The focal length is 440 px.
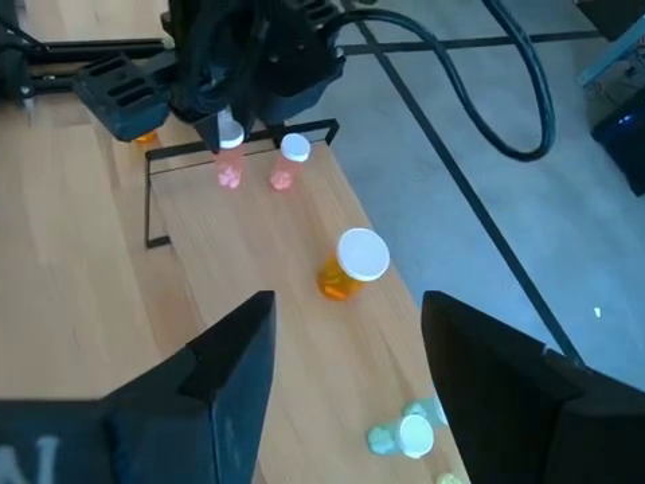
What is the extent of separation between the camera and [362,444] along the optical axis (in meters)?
0.35

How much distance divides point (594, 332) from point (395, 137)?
1078mm

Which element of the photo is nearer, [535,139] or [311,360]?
[311,360]

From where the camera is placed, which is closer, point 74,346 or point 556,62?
point 74,346

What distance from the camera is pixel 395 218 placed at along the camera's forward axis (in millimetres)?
1629

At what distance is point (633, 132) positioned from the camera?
86.21 inches

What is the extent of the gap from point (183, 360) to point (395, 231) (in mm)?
1559

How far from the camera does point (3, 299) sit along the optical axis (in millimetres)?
435

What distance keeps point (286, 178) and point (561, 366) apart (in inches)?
14.61

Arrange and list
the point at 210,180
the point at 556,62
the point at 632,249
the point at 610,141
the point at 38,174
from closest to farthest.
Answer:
the point at 210,180 → the point at 38,174 → the point at 632,249 → the point at 610,141 → the point at 556,62

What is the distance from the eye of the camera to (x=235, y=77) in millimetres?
252

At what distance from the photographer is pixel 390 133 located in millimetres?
1830

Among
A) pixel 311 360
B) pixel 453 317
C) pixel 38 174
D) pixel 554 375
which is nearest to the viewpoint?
pixel 554 375

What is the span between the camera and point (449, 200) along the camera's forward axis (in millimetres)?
1760

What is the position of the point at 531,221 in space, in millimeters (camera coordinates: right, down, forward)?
(876, -89, 1860)

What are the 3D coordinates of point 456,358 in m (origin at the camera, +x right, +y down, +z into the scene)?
(0.026, 0.023, 0.087)

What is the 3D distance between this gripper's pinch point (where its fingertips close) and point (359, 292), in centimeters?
30.1

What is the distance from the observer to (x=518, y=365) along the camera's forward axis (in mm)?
69

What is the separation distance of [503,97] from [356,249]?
215.6cm

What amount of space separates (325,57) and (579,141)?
7.964 feet

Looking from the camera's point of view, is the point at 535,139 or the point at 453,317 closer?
the point at 453,317

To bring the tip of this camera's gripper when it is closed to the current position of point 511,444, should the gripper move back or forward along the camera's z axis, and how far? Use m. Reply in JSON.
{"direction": "back", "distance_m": 0.040}

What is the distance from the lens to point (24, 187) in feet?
1.62

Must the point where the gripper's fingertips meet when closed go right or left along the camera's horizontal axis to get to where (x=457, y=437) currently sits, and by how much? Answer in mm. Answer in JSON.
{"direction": "right", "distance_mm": 22}

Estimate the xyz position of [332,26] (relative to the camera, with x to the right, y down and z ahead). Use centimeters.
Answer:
(0.6, -12.5, 25.0)

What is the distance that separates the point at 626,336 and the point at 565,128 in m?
1.09

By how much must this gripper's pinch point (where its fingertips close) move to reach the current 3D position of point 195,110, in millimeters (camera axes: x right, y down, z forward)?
(-84, -99, 155)
